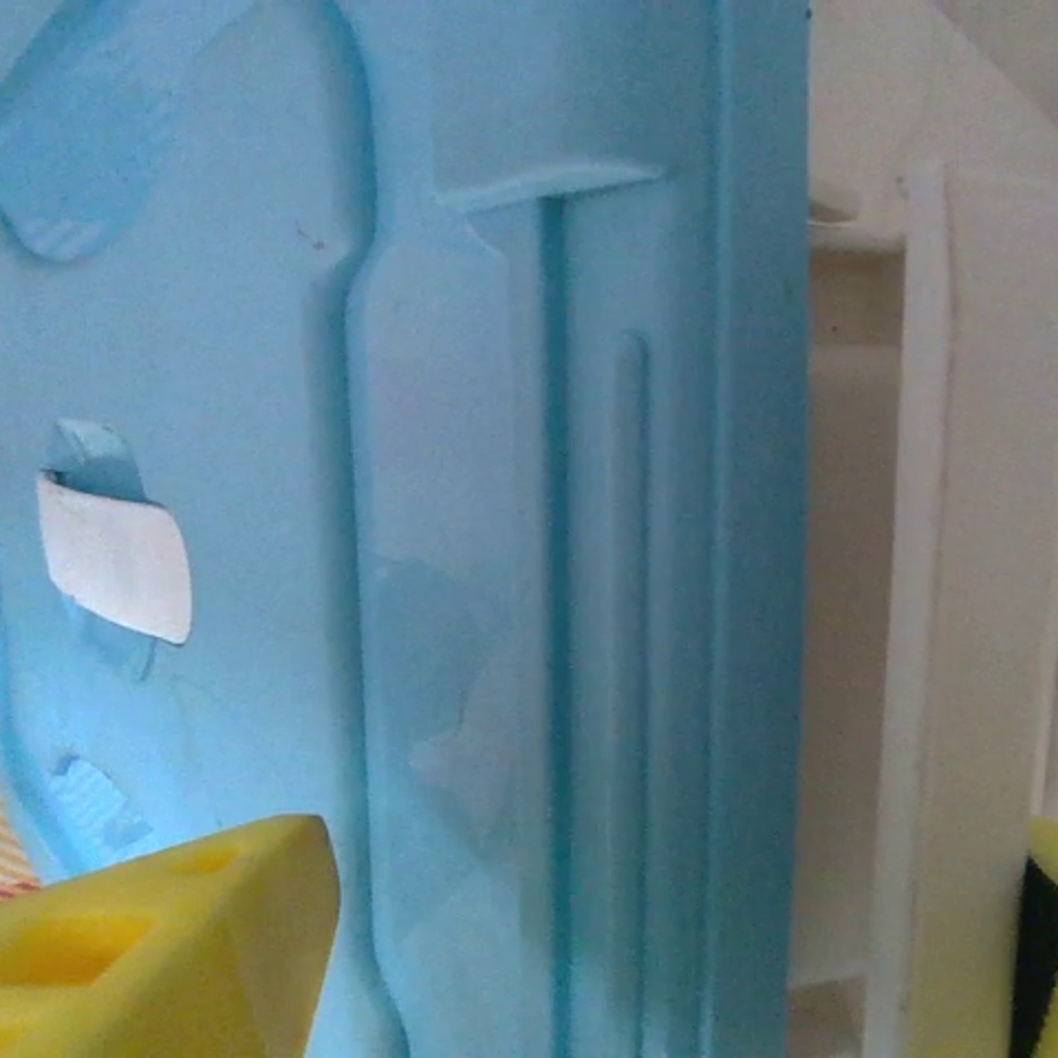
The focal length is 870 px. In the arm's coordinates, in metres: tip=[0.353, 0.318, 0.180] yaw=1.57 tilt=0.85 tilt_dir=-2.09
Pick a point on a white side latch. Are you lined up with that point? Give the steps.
White side latch: at (970, 620)
Going straight down, the gripper lands at: (642, 858)
Gap right in the image ≈ 0.032 m
Gap up in the image ≈ 0.029 m
Image right, in the arm's axes = (cos(yaw), sin(yaw)) = (cos(1.57), sin(1.57)) = (0.001, 1.000)
Image up, in the arm's axes = (-sin(yaw), cos(yaw)) = (-1.000, 0.001)
Move = gap right * image right + gap up * image up = 0.032 * (0.001, 1.000) + 0.029 * (-1.000, 0.001) = (-0.029, 0.032) m
Target = tip + move = (0.353, 0.318) + (-0.029, 0.032) = (0.324, 0.350) m
Length of the move = sqrt((-0.029)^2 + 0.032^2) = 0.043 m
Lined up (within 0.02 m)? 0.043 >= 0.02, so no
